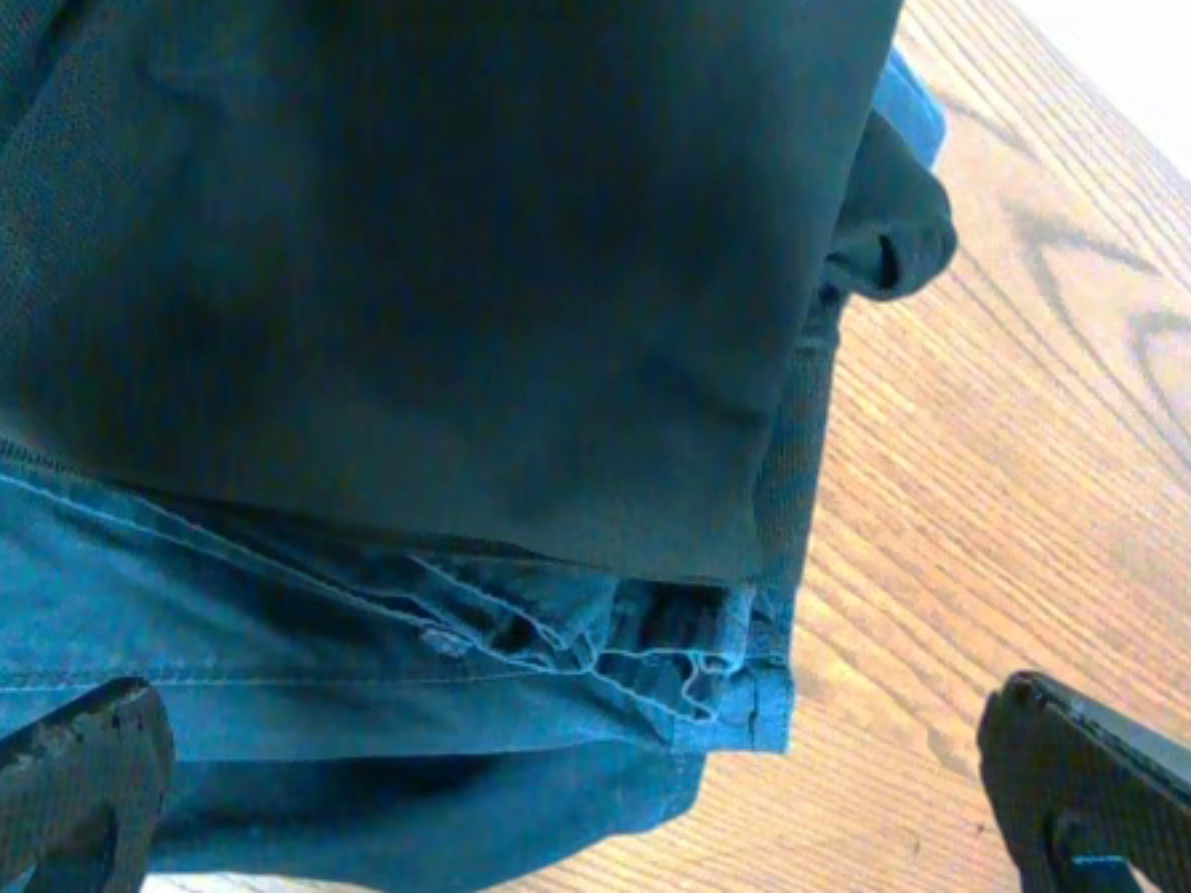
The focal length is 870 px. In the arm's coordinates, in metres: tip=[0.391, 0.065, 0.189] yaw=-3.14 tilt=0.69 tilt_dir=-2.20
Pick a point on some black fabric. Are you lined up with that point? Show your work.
Black fabric: at (387, 227)
Spot straight below the gripper: (362, 600)
Gap right in the picture ≈ -0.005 m, after correcting for the viewing angle (in raw pixels, the point is right of the landing spot)
Gap up in the picture ≈ 0.074 m
Picture right, in the arm's axes = (cos(yaw), sin(yaw)) = (cos(-3.14), sin(-3.14)) = (-1.000, -0.002)
Picture up, in the arm's axes = (-sin(yaw), cos(yaw)) = (0.002, -1.000)
Move = gap right · picture right + gap up · picture up = -0.005 · (-1.000, -0.002) + 0.074 · (0.002, -1.000) = (0.005, -0.074) m
New position = tip + move = (0.391, 0.065) + (0.005, -0.074) = (0.396, -0.009) m
Length of the move = √(0.005² + (-0.074)²) = 0.074 m
Lined up (within 0.02 m)? 0.074 ≥ 0.02, so no
